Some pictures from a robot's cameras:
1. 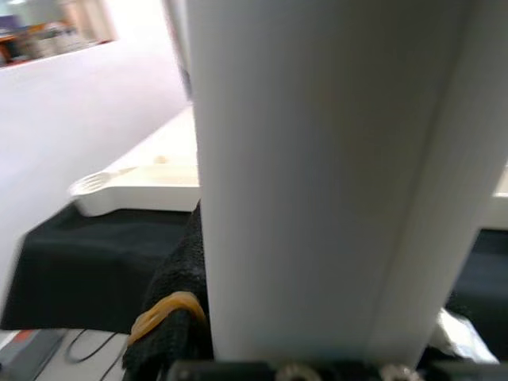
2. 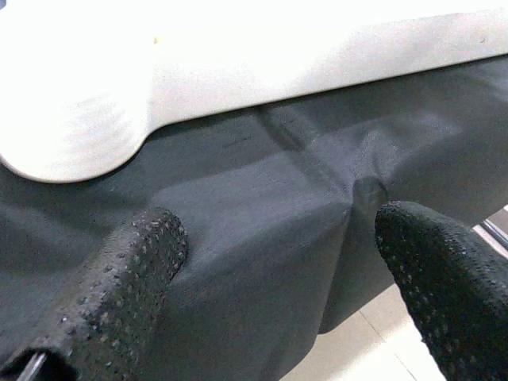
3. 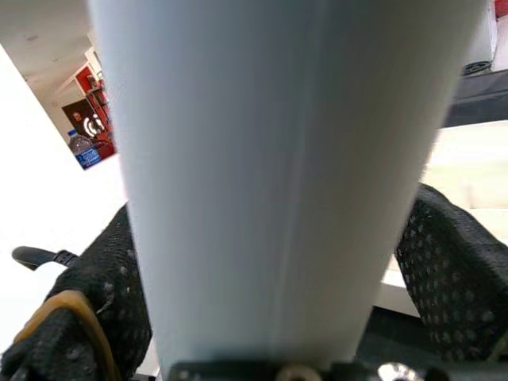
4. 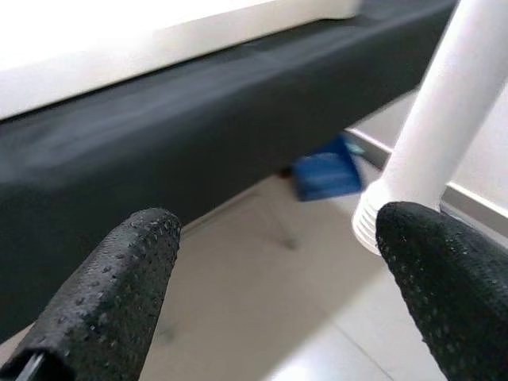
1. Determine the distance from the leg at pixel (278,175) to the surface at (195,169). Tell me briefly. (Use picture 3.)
Best guess: 1.2 cm.
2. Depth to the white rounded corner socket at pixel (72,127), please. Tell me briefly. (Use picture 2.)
The white rounded corner socket at pixel (72,127) sits about 10.7 cm away.
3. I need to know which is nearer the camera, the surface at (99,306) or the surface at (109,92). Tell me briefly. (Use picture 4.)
the surface at (99,306)
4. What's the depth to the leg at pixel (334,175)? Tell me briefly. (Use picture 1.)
I'd estimate 4.8 cm.
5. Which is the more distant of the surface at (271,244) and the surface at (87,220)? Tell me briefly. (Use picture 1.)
The surface at (87,220) is deeper.
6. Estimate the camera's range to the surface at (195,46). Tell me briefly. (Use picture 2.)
The surface at (195,46) sits about 13.2 cm away.
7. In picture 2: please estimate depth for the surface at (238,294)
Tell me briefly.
11.8 cm from the camera.
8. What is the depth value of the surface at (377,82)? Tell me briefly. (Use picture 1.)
Around 4.2 cm.
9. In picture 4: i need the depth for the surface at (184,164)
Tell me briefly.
About 22.6 cm from the camera.
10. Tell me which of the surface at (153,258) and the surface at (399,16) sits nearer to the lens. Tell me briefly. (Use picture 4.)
The surface at (153,258) sits closer.
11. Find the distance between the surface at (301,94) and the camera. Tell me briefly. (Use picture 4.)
Close to 28.5 cm.
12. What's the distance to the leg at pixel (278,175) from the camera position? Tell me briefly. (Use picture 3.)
I'd estimate 4.7 cm.
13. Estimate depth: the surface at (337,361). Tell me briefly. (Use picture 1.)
6.7 cm.
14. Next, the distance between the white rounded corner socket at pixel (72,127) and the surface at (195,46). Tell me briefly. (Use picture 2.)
The distance is about 5.8 cm.
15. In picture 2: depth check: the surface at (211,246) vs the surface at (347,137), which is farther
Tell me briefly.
I think the surface at (347,137).
